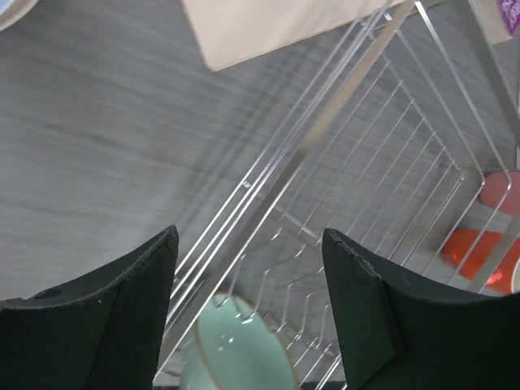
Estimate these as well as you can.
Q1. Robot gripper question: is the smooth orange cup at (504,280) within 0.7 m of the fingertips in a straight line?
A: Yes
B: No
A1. A

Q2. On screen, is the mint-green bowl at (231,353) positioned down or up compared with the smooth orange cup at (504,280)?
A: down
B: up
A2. A

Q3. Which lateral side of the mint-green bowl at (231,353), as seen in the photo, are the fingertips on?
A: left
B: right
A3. B

